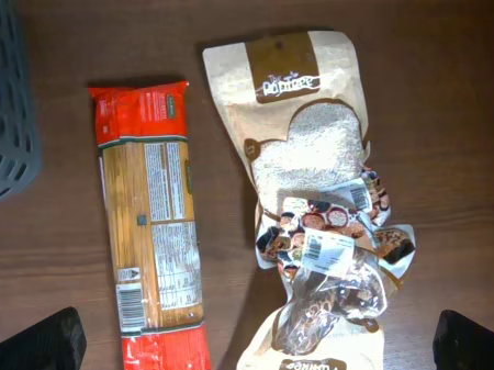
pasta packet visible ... Y
